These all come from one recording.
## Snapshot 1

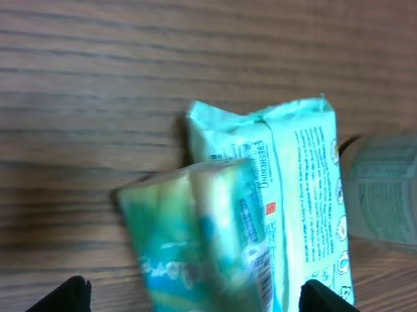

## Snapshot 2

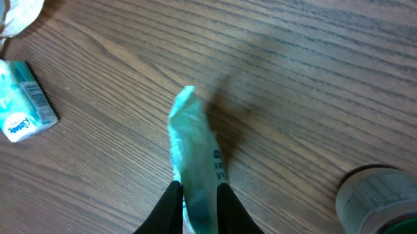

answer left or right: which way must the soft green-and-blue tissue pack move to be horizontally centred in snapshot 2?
right

